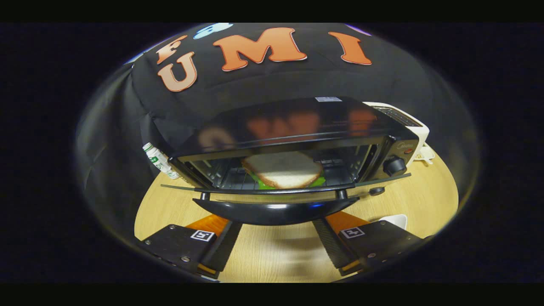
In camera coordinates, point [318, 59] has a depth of 0.42 meters.
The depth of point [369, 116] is 0.16 meters.
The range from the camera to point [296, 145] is 0.14 meters.
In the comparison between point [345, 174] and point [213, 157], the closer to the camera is point [213, 157].
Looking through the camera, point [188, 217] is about 0.30 meters away.
